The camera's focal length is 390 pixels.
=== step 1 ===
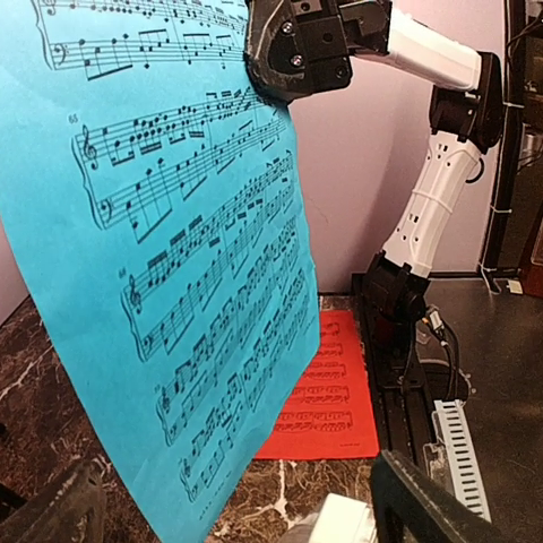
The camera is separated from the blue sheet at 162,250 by 11.3 centimeters.
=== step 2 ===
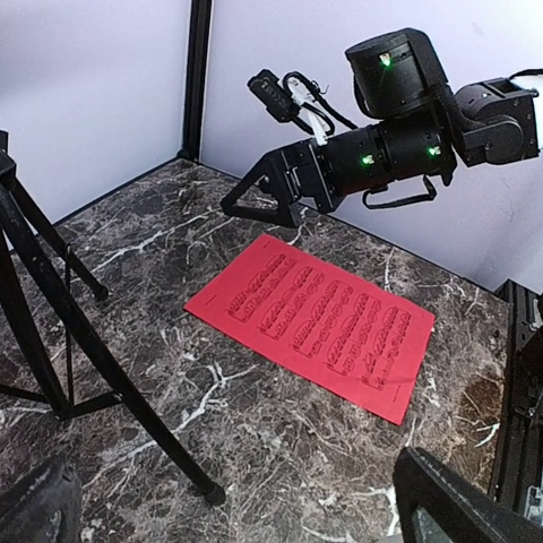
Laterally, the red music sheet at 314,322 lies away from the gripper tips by 10.2 centimeters to the right.
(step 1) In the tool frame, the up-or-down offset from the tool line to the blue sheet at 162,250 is 4.7 centimeters up.
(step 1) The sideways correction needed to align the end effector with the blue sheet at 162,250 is 2.3 centimeters to the left.
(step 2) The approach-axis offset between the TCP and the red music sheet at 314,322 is 35.7 centimeters.
